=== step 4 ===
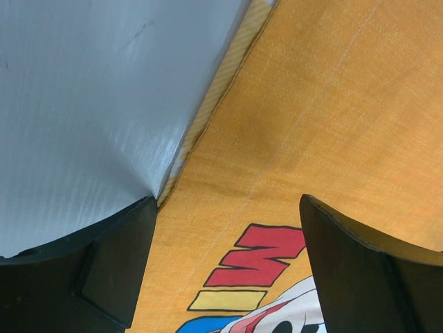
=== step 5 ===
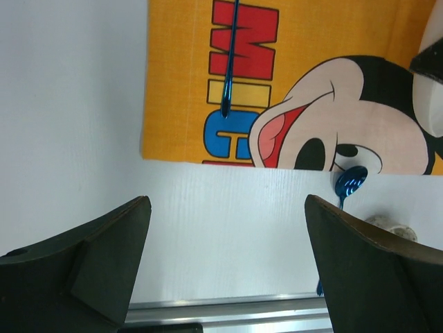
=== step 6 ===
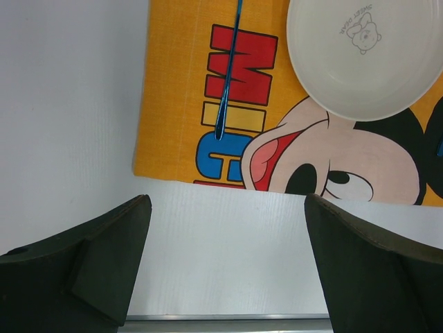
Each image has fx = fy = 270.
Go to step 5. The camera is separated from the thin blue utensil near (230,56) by 29.8 centimetres.
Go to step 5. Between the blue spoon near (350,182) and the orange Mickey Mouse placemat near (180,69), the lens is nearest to the orange Mickey Mouse placemat.
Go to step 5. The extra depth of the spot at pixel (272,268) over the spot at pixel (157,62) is 9.5 centimetres.
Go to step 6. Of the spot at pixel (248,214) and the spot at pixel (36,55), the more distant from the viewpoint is the spot at pixel (248,214).
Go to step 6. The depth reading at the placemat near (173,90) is 29.6 centimetres.
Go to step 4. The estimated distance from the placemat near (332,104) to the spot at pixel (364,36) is 3.5 centimetres.
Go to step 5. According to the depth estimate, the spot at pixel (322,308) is 41.7 centimetres from the camera.
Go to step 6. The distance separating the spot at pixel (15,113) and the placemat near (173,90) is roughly 16.6 centimetres.
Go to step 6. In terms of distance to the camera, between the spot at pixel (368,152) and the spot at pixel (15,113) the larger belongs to the spot at pixel (368,152).
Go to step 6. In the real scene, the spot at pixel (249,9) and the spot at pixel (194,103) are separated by 11.4 centimetres, point to point.
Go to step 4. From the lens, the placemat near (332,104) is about 14.6 centimetres away.
